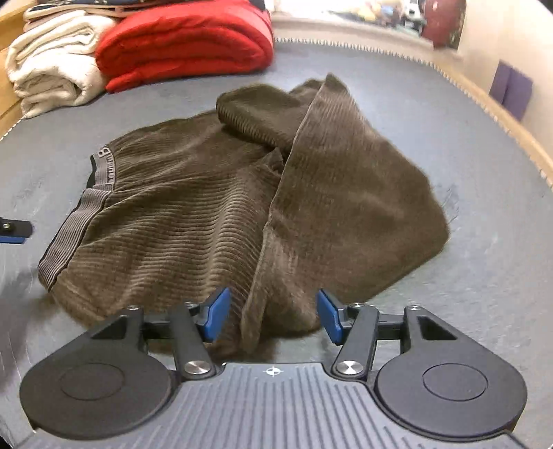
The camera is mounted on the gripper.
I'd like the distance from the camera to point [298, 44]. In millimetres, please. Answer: 972 mm
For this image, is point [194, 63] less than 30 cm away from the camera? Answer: no
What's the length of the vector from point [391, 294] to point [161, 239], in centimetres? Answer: 27 cm
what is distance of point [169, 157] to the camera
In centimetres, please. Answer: 37 cm
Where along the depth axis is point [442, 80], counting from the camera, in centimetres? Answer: 81 cm
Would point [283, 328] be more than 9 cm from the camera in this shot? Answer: yes
